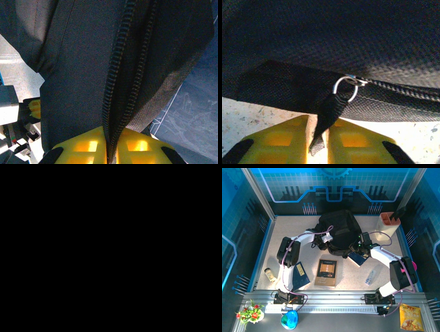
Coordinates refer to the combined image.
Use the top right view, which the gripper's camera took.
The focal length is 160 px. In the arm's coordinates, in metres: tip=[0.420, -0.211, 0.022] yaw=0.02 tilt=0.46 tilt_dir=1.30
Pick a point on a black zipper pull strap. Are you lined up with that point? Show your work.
Black zipper pull strap: pixel (327, 113)
Where the gripper would land: (317, 124)
Offset right in the picture ≈ 0.004 m
Offset up in the picture ≈ 0.010 m
Picture right, in the arm's axes = (cos(yaw), sin(yaw)) = (cos(0.02), sin(0.02)) = (1.000, 0.020)
Picture up, in the arm's axes = (-sin(yaw), cos(yaw)) = (-0.020, 1.000)
Move = offset right × picture right + offset up × picture up = 0.004 × (1.000, 0.020) + 0.010 × (-0.020, 1.000) = (0.004, 0.010) m
New position = tip + move = (0.420, -0.211) + (0.004, 0.010) = (0.424, -0.201) m
Length of the move = √(0.004² + 0.010²) = 0.011 m
Lined up (within 0.02 m)? 0.011 < 0.02, so yes
